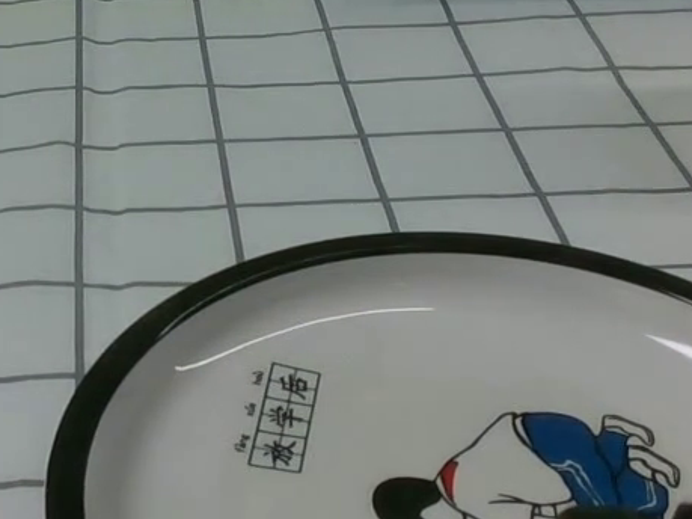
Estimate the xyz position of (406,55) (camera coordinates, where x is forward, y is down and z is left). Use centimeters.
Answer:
(51.7, -7.6, -2.2)

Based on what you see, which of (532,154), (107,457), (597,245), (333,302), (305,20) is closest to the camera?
(107,457)

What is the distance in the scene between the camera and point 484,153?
0.461 metres

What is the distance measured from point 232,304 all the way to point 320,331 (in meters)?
0.025

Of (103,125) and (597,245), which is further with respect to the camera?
(103,125)

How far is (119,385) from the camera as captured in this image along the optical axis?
32.0 centimetres

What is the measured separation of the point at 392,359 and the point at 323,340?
18 millimetres

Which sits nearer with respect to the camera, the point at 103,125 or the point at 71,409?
the point at 71,409

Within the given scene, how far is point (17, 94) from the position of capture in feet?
1.569

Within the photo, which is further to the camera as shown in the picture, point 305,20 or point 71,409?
point 305,20

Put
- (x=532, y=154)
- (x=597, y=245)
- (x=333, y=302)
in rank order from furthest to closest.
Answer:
(x=532, y=154) → (x=597, y=245) → (x=333, y=302)

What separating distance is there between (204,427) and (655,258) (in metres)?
0.156

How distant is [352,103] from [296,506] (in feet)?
0.679

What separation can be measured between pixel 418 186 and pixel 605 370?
0.108 meters

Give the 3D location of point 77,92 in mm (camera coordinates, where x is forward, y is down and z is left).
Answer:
(480, -60, 95)

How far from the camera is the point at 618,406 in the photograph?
13.59 inches

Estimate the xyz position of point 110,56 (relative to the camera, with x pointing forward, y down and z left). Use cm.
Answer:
(50.6, -7.7, 8.8)

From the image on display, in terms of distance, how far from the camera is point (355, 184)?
0.438 metres

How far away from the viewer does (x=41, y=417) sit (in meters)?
0.337

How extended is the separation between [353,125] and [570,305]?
131 millimetres

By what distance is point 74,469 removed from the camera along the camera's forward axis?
0.298 m

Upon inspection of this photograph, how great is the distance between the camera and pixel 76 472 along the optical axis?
29.7 centimetres

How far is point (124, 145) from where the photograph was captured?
452mm
